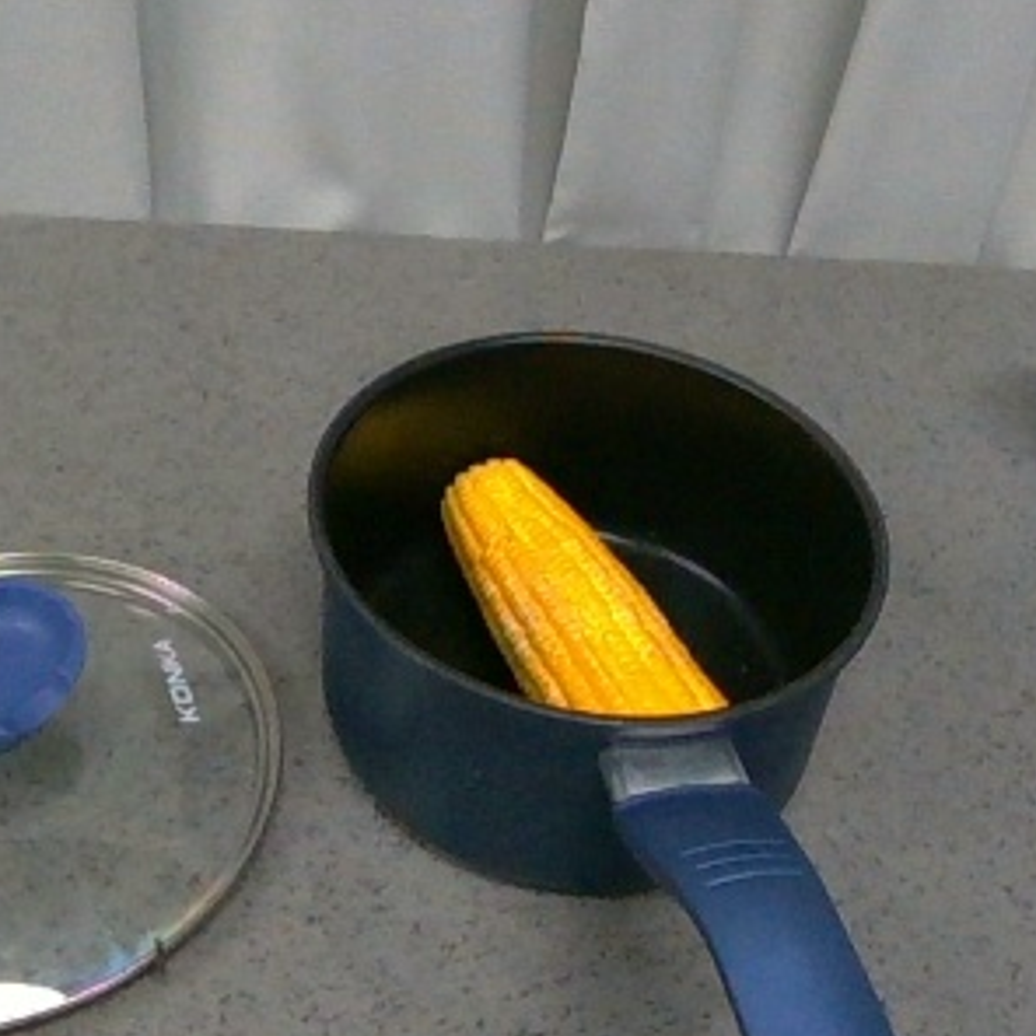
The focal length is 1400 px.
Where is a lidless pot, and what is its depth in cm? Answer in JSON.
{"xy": [747, 519], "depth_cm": 47.5}
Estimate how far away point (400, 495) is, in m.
0.476
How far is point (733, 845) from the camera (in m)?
0.302
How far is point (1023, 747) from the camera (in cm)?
45.4
